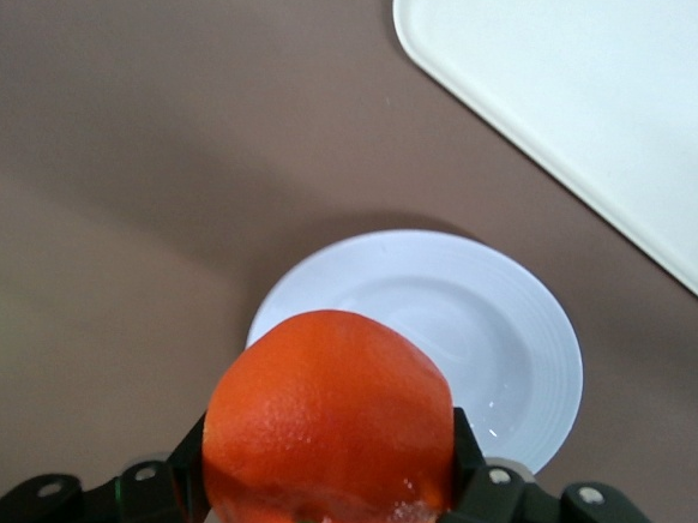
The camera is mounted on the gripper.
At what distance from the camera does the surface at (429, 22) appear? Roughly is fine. Roughly 25 centimeters.
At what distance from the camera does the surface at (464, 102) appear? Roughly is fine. Roughly 26 centimeters.
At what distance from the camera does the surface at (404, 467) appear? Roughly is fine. Roughly 12 centimeters.
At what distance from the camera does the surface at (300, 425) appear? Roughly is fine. Roughly 12 centimeters.
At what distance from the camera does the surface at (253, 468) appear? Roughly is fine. Roughly 12 centimeters.
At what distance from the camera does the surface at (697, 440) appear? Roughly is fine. Roughly 32 centimeters.
